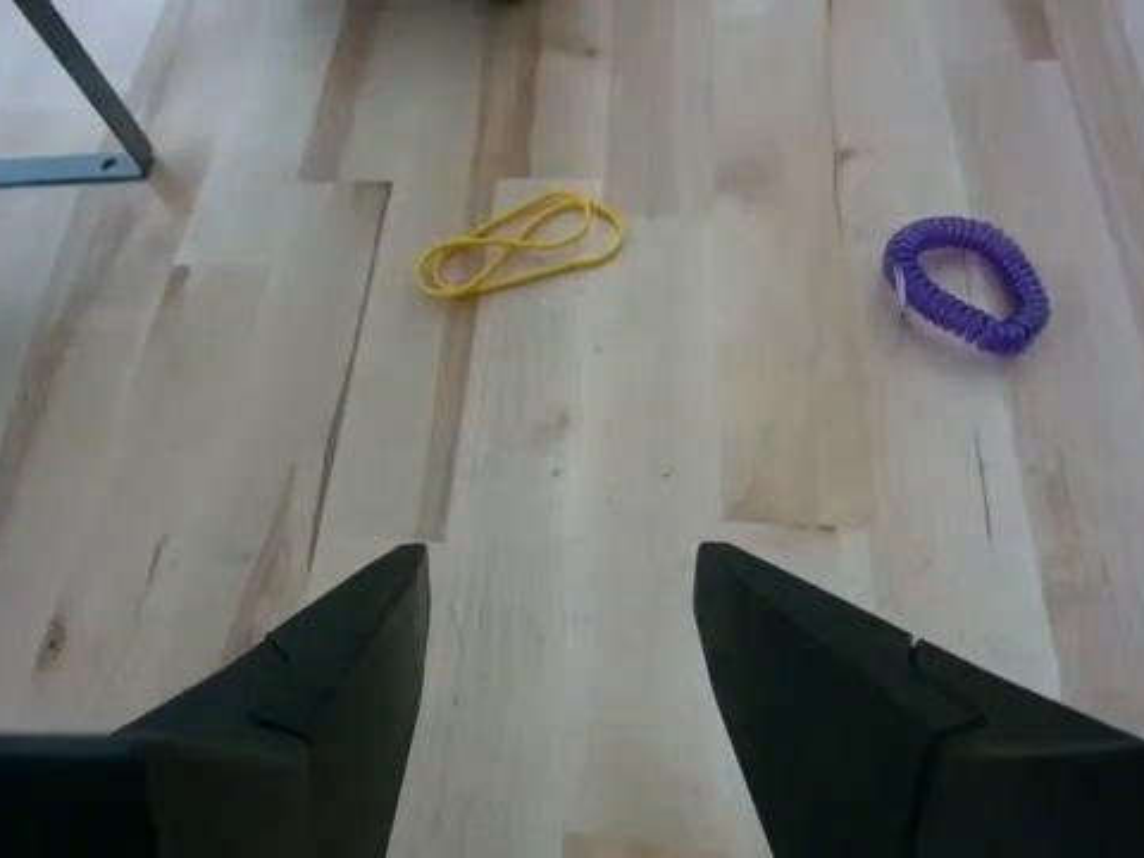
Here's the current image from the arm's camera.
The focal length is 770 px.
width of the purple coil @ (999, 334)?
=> About 5.4 cm.
